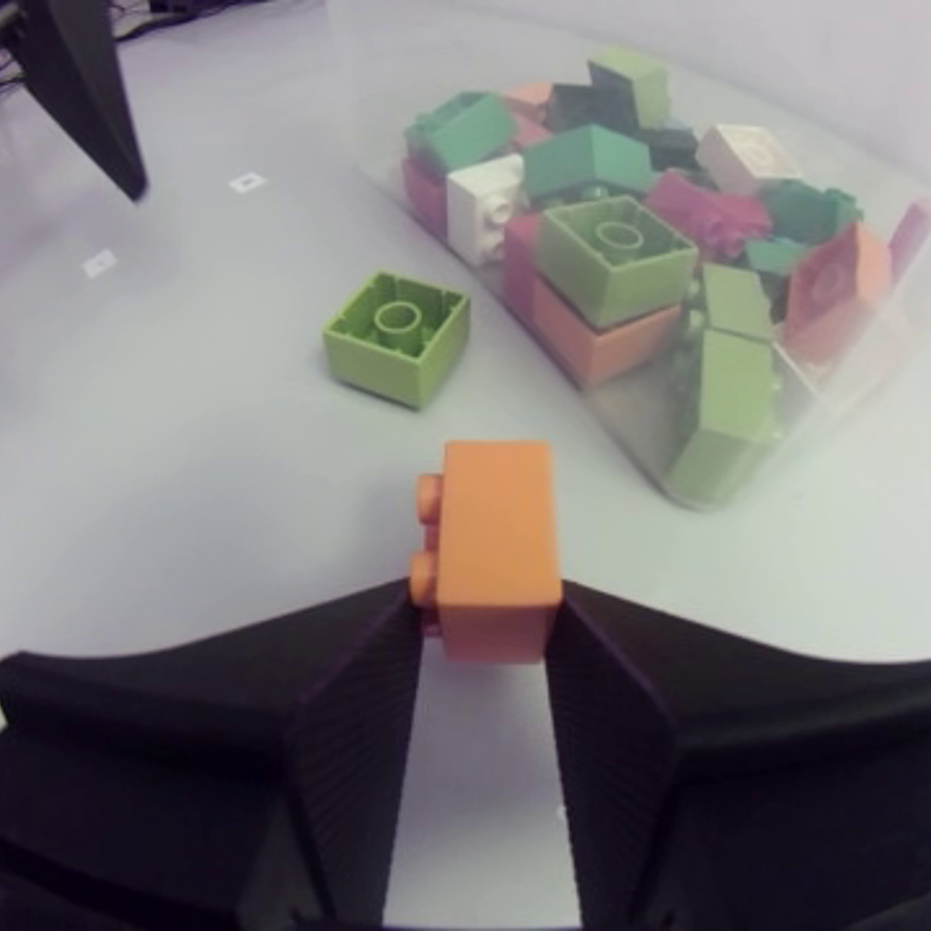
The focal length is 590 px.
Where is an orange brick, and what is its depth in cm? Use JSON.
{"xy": [500, 541], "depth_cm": 9.1}
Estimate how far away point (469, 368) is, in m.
0.183
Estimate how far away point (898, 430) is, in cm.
17.4
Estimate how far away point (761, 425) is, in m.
0.120
